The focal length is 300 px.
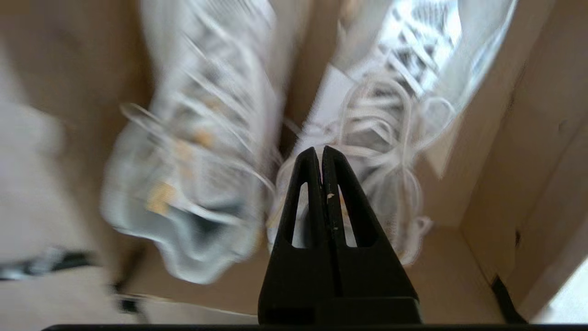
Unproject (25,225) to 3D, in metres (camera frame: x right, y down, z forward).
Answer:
(-0.390, 0.083, 0.424)

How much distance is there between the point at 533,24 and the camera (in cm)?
22.9

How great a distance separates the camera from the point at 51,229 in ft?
1.397

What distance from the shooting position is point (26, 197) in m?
0.396

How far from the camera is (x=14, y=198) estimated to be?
39.7 cm

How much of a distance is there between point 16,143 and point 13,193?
0.290 feet

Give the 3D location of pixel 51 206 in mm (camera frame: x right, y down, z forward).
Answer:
(-335, 53, 402)

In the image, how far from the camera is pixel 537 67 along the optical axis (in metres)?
0.232

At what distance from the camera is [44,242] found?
44.0 cm

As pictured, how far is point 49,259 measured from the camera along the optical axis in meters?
0.440

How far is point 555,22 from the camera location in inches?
8.52

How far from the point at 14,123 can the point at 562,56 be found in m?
0.531
